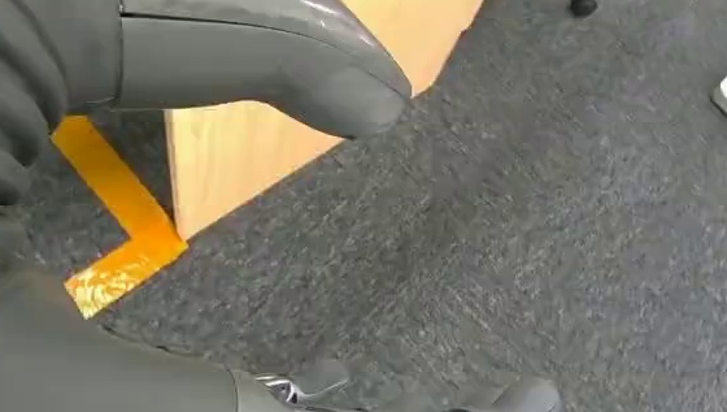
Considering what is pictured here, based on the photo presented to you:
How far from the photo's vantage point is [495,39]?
1.25 meters

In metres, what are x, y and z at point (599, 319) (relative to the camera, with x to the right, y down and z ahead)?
(0.431, 0.206, 0.982)

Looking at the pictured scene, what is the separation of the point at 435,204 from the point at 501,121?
26.7cm

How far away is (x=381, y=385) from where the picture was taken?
2.704ft

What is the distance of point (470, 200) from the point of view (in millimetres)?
1030

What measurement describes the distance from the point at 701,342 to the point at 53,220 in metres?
1.13

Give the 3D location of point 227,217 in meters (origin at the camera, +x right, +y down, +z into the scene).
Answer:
(-0.208, 0.020, 0.892)

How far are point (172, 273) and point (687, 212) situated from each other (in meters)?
1.04

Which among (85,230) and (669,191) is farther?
(669,191)

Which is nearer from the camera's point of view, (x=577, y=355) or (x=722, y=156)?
(x=577, y=355)

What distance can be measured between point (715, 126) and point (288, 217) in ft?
3.62

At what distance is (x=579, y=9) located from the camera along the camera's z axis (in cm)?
133.7

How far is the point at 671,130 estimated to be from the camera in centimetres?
128.1

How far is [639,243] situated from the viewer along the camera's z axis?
3.587 ft

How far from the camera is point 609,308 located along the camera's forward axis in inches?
39.36

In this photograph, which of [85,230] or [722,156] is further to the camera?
[722,156]

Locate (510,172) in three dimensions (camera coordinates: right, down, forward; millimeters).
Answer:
(289, -66, 1088)

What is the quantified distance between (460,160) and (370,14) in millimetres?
397

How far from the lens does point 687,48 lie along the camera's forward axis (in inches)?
57.14

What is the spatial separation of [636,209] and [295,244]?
0.72 metres

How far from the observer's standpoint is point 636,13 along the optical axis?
145.6cm
